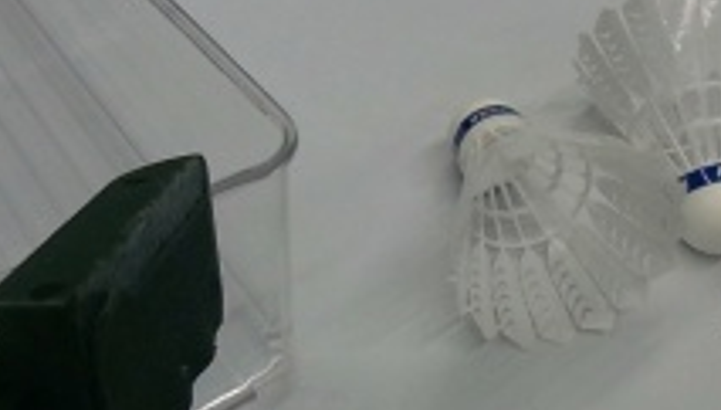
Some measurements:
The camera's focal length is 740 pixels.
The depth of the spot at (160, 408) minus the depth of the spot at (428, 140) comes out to -7 in.
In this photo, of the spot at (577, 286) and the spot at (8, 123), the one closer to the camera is the spot at (577, 286).
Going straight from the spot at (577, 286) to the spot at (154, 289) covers 6 in.
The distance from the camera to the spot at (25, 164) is 9 in.
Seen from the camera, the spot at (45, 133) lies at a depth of 10 in.
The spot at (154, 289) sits 3 in from the camera.
